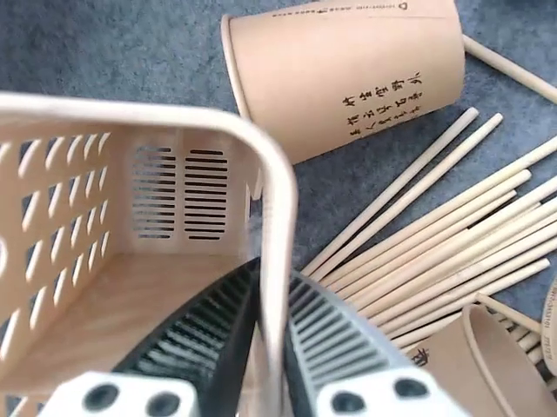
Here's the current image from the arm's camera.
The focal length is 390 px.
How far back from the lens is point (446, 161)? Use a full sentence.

Point (446, 161) has a depth from the camera of 7.9 inches.

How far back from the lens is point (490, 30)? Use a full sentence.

Point (490, 30) has a depth from the camera of 7.4 inches.

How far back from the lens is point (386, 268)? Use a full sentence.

Point (386, 268) has a depth from the camera of 8.6 inches.

